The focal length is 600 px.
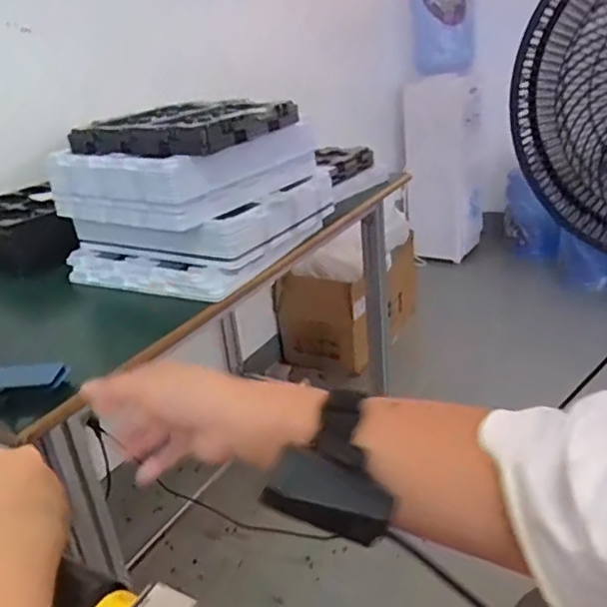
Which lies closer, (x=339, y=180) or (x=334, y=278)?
(x=339, y=180)

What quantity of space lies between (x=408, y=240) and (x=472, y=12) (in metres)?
0.739

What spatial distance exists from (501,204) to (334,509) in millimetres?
2330

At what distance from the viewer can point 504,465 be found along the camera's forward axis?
1.019 feet

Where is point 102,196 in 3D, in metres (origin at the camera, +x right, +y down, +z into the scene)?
(-0.282, -0.151, 0.846)

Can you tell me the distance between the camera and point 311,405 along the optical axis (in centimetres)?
37.1

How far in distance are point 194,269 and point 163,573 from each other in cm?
82.1

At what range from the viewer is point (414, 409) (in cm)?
36.0

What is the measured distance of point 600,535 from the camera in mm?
234

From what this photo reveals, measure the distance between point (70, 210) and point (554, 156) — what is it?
2.239 ft

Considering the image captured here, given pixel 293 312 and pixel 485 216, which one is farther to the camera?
pixel 485 216

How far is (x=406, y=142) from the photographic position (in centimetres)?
229.6

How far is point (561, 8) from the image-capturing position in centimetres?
48.8

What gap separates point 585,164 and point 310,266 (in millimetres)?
1263

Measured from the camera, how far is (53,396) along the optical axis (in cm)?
61.9

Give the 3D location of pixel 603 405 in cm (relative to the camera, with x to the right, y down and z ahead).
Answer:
(15.4, 5.2, 30.9)

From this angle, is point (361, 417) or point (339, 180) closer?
point (361, 417)

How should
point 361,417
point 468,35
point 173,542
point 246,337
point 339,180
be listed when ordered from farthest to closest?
1. point 246,337
2. point 468,35
3. point 173,542
4. point 339,180
5. point 361,417

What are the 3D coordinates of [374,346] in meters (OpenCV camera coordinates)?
(0.191, 0.116, 1.616)

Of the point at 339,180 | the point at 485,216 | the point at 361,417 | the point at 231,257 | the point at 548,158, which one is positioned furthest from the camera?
the point at 485,216

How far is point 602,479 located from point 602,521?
17 mm

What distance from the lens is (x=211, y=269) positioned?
32.66 inches

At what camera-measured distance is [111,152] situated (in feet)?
2.767
